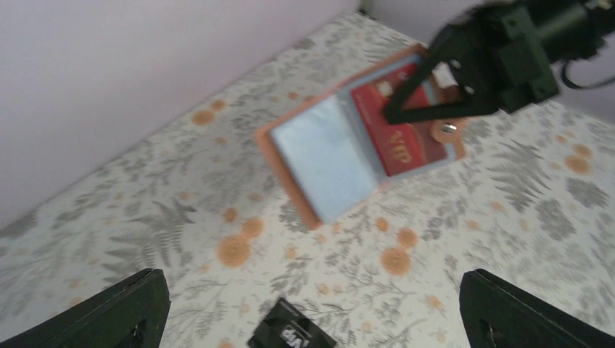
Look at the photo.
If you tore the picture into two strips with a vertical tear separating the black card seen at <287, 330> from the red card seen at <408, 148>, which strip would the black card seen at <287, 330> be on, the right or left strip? Left
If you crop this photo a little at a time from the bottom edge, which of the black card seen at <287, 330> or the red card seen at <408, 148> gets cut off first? The black card
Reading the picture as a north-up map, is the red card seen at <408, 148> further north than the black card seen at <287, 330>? Yes
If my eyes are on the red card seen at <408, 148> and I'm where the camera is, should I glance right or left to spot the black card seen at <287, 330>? Left
